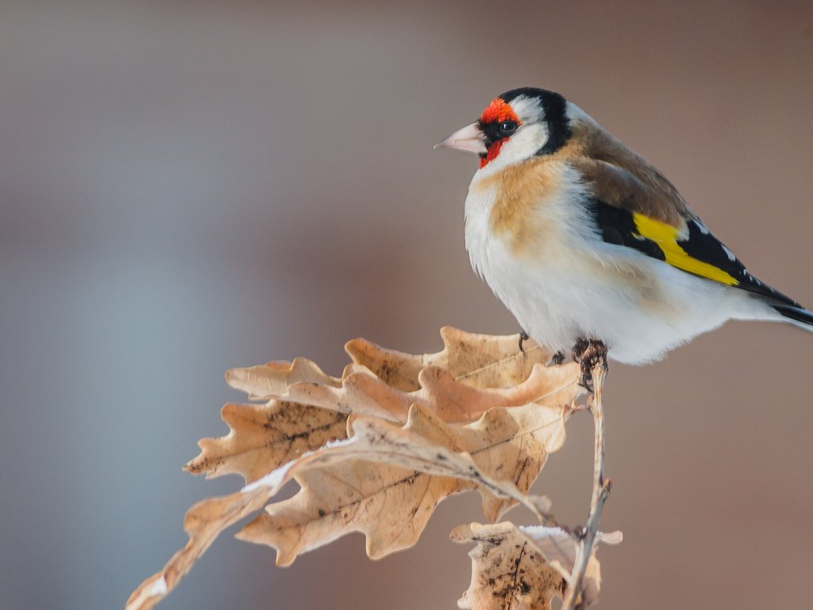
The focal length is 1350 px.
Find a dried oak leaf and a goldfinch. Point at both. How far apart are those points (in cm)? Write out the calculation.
Dried oak leaf: at (333, 407), depth ≈ 28.2 cm
Goldfinch: at (603, 240), depth ≈ 36.5 cm
Difference across the image ≈ 7.5 cm
Depth difference = 36.5 - 28.2 = 8.3 cm
Straight-line distance = √(difference across the image² + depth difference²) = √(7.5² + 8.3²) = 11.2 cm
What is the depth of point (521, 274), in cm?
35.5
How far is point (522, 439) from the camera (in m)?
0.281
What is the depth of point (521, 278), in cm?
35.5
